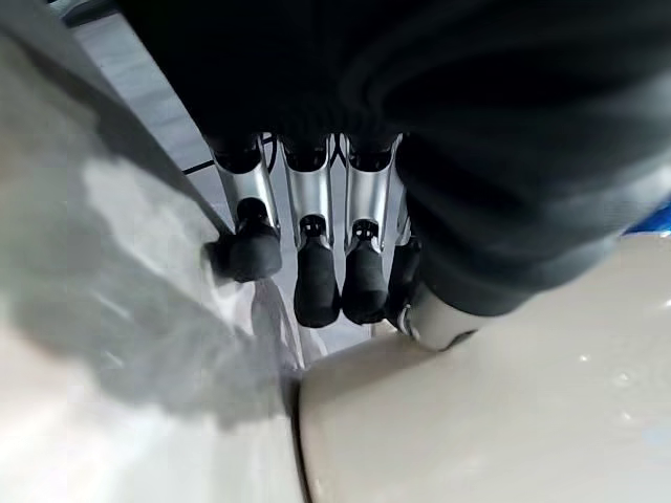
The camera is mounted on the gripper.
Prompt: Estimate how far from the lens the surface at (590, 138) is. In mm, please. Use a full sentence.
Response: The surface at (590, 138) lies at roughly 45 millimetres from the camera.

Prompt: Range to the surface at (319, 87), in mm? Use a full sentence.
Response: The distance between the lens and the surface at (319, 87) is 68 millimetres.

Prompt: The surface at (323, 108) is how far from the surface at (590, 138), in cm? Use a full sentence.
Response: The distance of the surface at (590, 138) from the surface at (323, 108) is about 5.2 centimetres.

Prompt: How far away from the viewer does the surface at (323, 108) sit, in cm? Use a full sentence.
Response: The z-distance from the camera to the surface at (323, 108) is 7.4 centimetres.

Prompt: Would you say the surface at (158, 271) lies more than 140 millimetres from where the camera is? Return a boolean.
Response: false

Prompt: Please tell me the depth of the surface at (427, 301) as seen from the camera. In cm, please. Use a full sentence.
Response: The surface at (427, 301) lies at roughly 9.1 centimetres from the camera.

